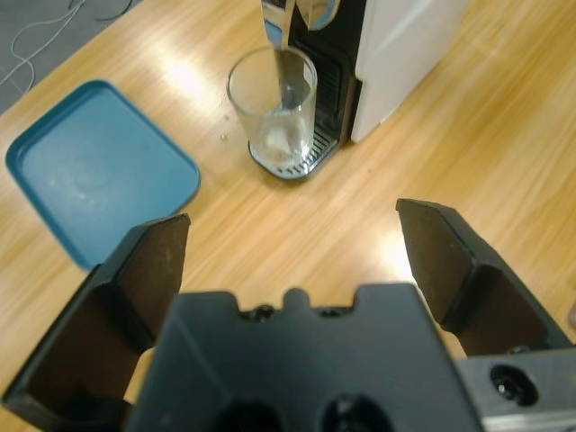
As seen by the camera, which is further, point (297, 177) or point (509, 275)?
point (297, 177)

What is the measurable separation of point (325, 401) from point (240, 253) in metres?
0.256

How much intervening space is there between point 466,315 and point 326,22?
0.191 metres

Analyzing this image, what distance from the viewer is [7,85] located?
1400mm

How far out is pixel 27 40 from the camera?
4.874 feet

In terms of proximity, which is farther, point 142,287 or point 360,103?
point 360,103

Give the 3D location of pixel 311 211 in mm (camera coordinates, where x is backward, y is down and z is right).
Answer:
(-296, -24, 20)

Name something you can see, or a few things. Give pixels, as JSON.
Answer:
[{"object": "glass", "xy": [273, 110]}]

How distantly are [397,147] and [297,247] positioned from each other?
16.6cm

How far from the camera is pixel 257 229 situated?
0.968ft

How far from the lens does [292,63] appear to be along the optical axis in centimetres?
21.5

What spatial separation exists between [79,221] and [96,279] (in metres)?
0.307

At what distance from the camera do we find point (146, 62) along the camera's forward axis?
370 millimetres

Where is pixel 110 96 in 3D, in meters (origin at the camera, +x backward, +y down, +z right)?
(-0.354, -0.182, -0.245)

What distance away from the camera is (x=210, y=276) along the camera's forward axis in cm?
28.4

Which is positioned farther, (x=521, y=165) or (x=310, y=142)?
(x=521, y=165)

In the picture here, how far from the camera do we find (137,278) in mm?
81

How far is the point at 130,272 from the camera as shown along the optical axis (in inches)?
3.11
